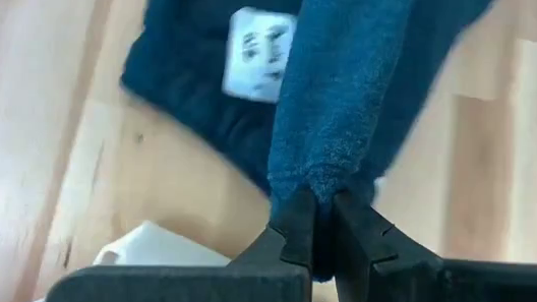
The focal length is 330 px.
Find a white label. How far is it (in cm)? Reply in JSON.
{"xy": [259, 55], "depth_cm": 19.1}
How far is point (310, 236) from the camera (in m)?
0.07
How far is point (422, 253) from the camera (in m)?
0.06
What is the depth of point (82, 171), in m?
0.18
